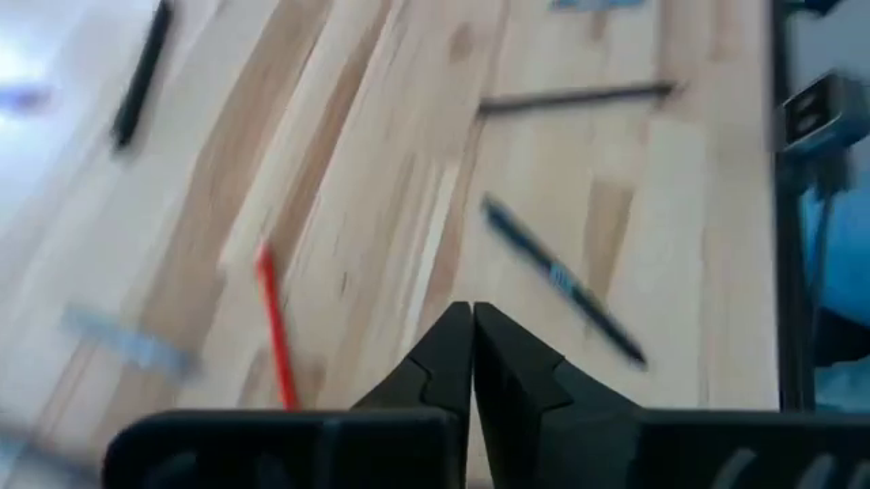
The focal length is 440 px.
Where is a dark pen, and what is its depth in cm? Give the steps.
Location: (560, 277)
Edge pixels: (483, 200), (645, 363)
Size in the image = sqrt((645 - 483)**2 + (363 - 200)**2) = 230 px
Real size ~ 14.5 cm
Distance from the camera = focal length * real size / size in the image = 440 * 14.5 / 230 = 27.7 cm
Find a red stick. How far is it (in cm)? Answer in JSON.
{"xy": [276, 333], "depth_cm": 25.9}
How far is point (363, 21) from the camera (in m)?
0.353
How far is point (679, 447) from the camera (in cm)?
3.7
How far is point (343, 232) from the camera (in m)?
0.285
